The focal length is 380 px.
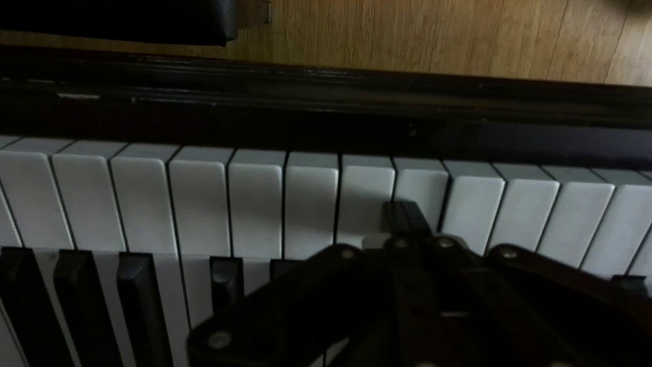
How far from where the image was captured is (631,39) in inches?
32.57

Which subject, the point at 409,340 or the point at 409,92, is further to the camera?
the point at 409,92

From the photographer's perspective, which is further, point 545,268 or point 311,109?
point 311,109

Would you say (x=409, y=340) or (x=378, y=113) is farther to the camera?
(x=378, y=113)

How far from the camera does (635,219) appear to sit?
0.168 m

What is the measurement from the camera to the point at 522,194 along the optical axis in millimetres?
163

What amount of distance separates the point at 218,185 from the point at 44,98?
0.084m

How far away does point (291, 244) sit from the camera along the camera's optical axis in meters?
0.175

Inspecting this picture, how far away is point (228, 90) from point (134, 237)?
79 millimetres

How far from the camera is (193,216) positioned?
16.8cm

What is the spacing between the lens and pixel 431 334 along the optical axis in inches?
3.07

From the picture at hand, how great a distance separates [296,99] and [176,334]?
13.6 centimetres

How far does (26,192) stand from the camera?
161 millimetres

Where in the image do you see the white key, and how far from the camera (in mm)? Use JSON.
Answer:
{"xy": [422, 185], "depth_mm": 163}

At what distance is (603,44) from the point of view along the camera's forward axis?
2.728 ft

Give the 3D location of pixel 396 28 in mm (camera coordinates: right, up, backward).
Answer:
(152, 333, -818)

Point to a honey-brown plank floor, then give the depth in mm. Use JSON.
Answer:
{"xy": [435, 38], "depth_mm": 827}

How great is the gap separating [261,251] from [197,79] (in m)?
0.094

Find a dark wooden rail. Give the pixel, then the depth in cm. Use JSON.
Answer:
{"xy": [326, 95], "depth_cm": 17.7}

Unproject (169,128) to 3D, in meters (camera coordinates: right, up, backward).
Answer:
(-0.069, 0.024, -0.169)
